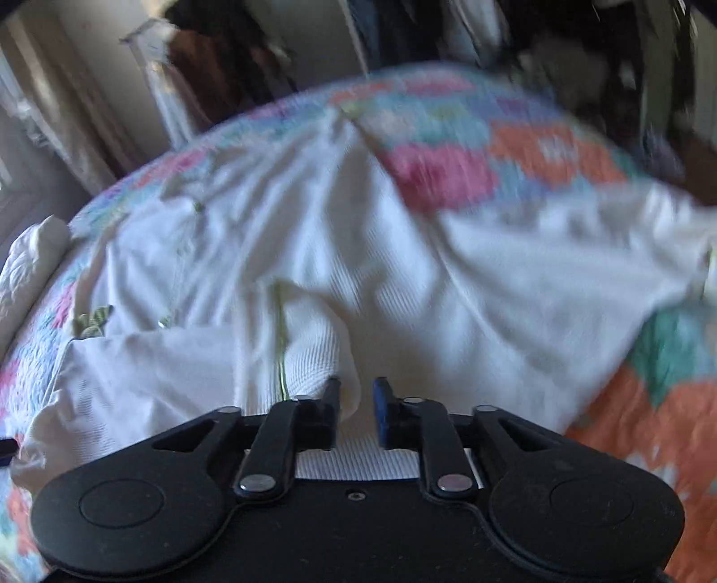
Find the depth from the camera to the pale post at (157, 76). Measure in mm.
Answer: The pale post at (157, 76) sits about 795 millimeters away.
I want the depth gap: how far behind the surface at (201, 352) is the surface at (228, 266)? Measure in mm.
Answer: The surface at (228, 266) is 59 millimeters farther back.
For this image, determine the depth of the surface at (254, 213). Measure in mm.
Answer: Depth: 359 millimeters.
